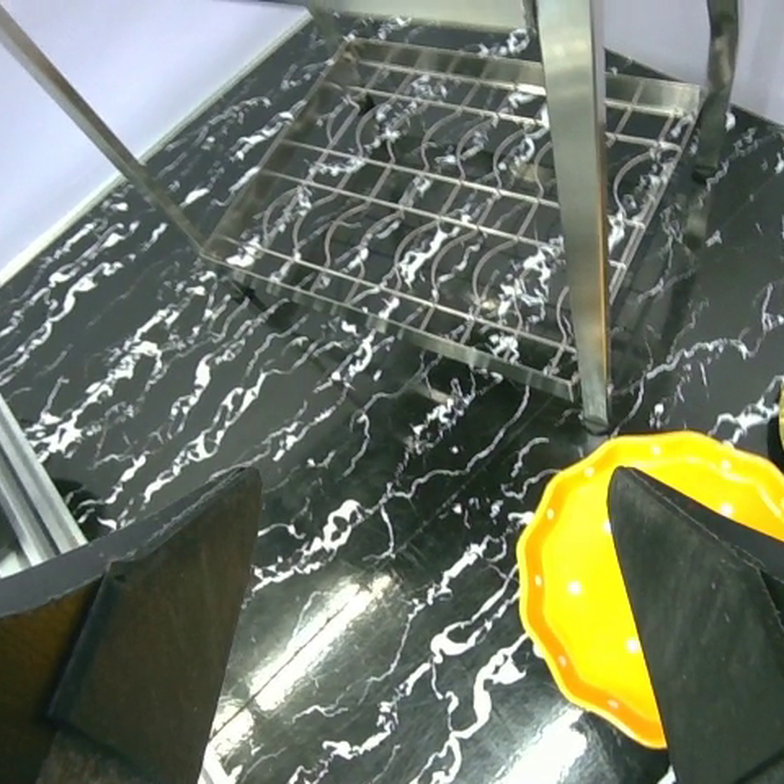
Quick check: is the end effector to the left of the orange dotted scalloped plate at (x=579, y=572)?
(A) Yes
(B) No
A
Would the fingertips overshoot the orange dotted scalloped plate at (x=579, y=572) if the gripper advanced 20 centimetres?
(A) Yes
(B) No
A
